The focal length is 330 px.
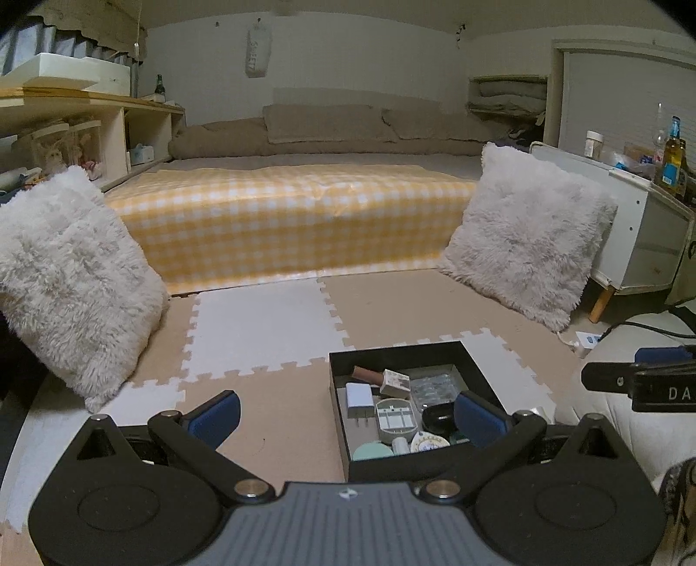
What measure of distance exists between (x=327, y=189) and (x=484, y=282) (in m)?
0.42

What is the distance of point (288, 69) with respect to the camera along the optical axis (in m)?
1.60

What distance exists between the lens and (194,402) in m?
0.45

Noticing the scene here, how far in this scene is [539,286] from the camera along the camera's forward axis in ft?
2.06

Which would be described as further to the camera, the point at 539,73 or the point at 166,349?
the point at 539,73

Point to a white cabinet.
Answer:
(644, 226)

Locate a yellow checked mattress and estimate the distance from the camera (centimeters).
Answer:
(295, 217), 67.0 centimeters

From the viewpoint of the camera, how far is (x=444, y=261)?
2.726 feet

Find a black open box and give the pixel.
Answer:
(393, 349)

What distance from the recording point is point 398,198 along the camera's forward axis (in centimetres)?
71.6

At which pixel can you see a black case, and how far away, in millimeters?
[437, 417], 396 millimeters

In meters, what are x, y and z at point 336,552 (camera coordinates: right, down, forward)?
(-0.002, 0.039, 0.043)

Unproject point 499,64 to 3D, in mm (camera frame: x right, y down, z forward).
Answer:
(1038, -1721, 1518)

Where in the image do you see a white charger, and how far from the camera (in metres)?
(359, 396), 0.442 metres

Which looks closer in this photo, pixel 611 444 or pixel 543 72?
pixel 611 444

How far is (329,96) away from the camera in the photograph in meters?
1.79

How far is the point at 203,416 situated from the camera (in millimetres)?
105

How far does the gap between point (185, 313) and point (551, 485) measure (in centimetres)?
72.2

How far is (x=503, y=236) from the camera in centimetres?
66.6

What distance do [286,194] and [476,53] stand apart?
2.25 metres

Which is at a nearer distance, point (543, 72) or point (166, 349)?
point (166, 349)

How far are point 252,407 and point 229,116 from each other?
196.2cm
